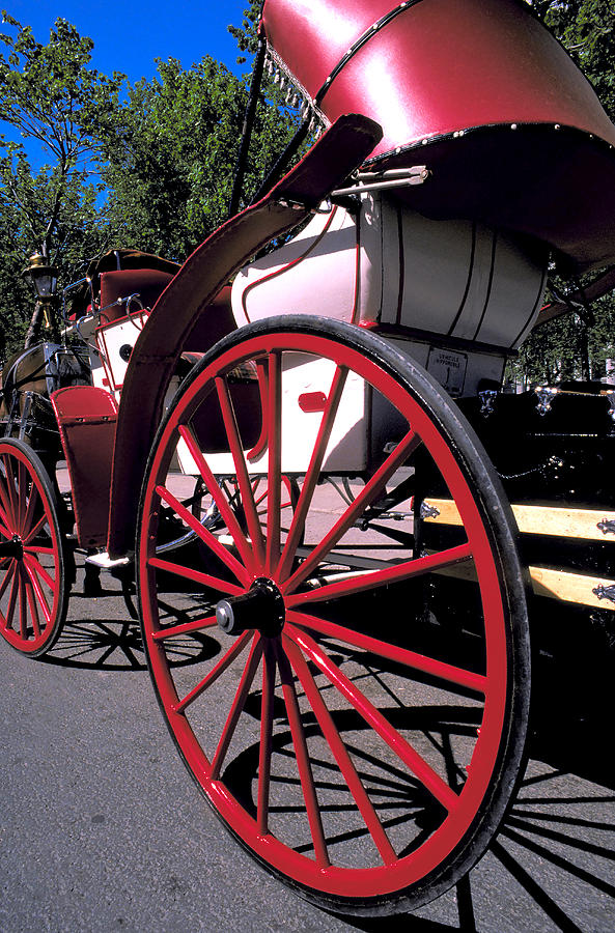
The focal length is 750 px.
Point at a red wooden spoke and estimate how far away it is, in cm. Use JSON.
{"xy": [339, 753], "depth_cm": 123.6}
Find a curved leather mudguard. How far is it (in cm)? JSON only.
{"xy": [203, 291], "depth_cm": 164.1}
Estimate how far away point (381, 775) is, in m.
1.724
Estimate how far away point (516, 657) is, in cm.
100.7
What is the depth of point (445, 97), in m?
1.353
